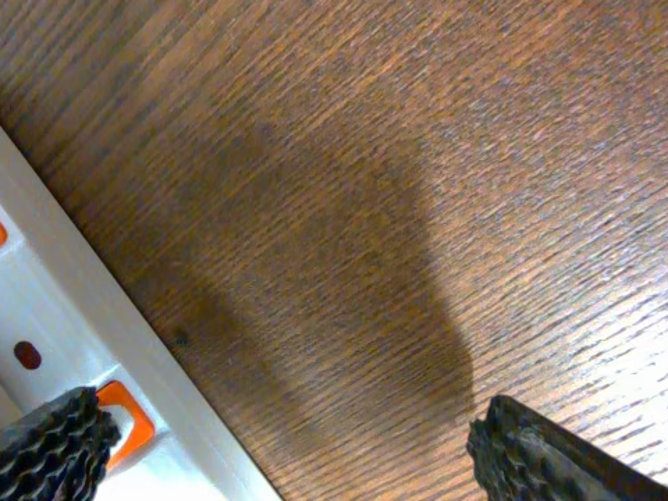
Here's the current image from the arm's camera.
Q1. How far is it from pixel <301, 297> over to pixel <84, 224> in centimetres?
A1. 6.1

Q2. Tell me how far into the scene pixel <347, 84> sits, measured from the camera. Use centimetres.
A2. 9.8

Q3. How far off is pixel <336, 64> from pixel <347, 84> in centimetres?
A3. 0.5

